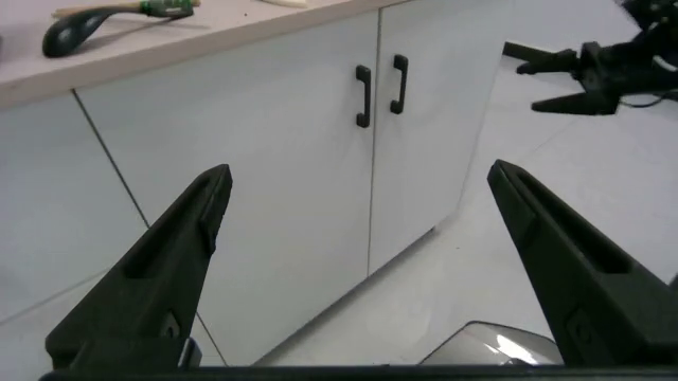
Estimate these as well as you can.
The range from the camera to point column 259, row 218 is 560 mm.
The camera depth at the ladle near column 101, row 19 is 346 mm.
Looking through the camera, point column 89, row 203 is about 384 mm away.
The estimated depth of point column 558, row 166 from the camera is 1397 mm.
Checking point column 375, row 24 against point column 672, row 339, the farther from the camera turns out to be point column 375, row 24.
